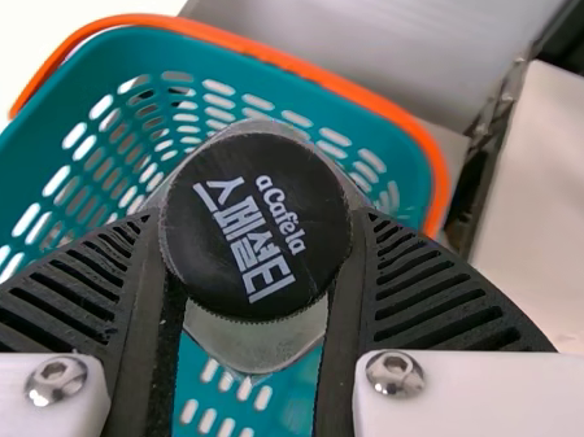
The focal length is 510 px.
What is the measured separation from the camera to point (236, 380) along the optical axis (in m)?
0.462

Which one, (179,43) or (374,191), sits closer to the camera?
(179,43)

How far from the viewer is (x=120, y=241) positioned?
0.109m

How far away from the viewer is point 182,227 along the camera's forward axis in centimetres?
9.9

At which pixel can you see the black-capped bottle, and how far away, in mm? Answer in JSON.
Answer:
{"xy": [257, 244], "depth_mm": 99}

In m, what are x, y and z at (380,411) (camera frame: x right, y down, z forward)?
(0.011, 0.024, 0.064)

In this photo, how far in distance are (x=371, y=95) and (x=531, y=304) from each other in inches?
7.17

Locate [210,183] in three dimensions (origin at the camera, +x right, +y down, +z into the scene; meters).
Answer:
(-0.016, -0.007, 0.100)

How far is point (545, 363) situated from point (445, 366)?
1.4 cm

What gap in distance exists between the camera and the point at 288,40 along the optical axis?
0.789 meters

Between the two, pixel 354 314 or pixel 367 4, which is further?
pixel 367 4

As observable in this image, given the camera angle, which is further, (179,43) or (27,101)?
(179,43)

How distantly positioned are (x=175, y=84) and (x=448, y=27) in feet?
1.328

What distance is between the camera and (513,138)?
394 millimetres

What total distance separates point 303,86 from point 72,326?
296 mm

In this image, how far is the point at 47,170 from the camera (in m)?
0.348

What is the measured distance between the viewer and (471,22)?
620 mm

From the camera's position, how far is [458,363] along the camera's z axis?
71mm
